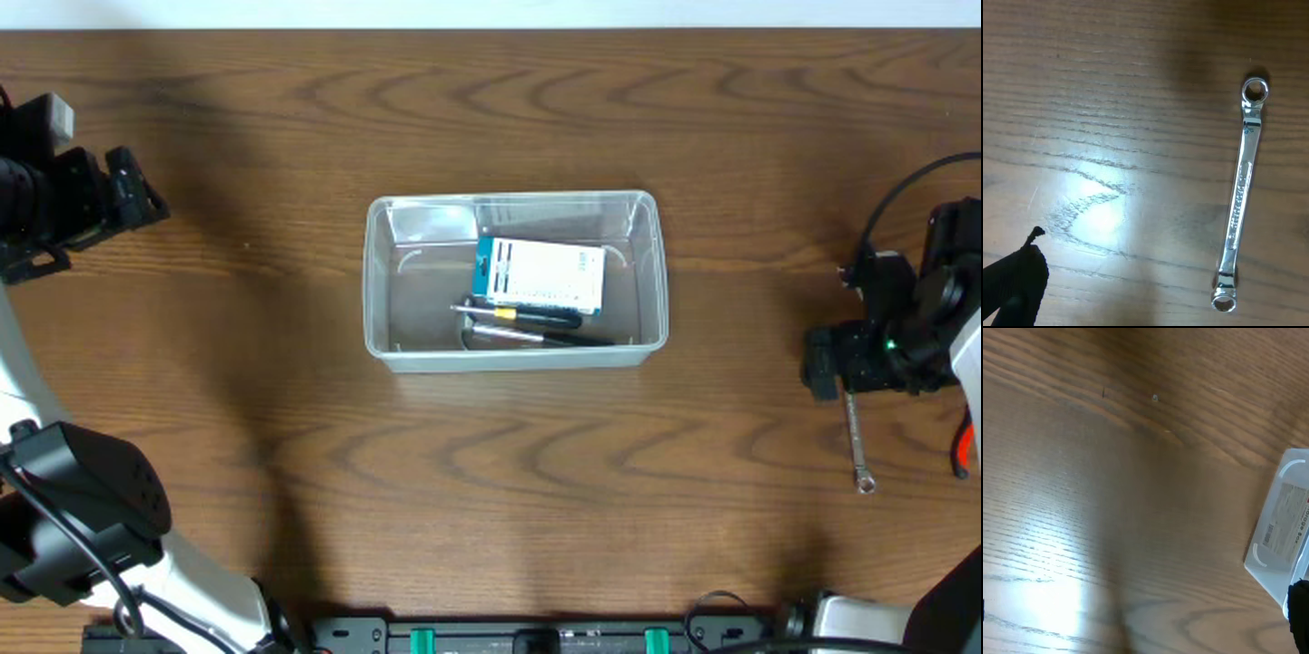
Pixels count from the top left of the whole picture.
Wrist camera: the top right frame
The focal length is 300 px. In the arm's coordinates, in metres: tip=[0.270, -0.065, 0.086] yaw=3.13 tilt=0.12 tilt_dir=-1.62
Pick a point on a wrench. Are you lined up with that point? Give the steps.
Wrench: at (1242, 195)
Where the gripper would land: (1184, 169)
Error right in the picture ~ 0.037 m
Error up in the picture ~ -0.016 m
Picture right, in the arm's axes = (cos(yaw), sin(yaw)) = (cos(3.13), sin(3.13)) = (-1.000, 0.012)
Picture up, in the arm's axes = (-sin(yaw), cos(yaw)) = (-0.012, -1.000)
Move = error right * picture right + error up * picture up = 0.037 * (-1.000, 0.012) + (-0.016) * (-0.012, -1.000) = (-0.037, 0.016) m
Goal = tip + move = (0.270, -0.065) + (-0.037, 0.016) = (0.233, -0.049) m
Distance to move = sqrt((-0.037)**2 + 0.016**2) = 0.040 m
Lined up (within 0.02 m)? 0.040 >= 0.02, so no
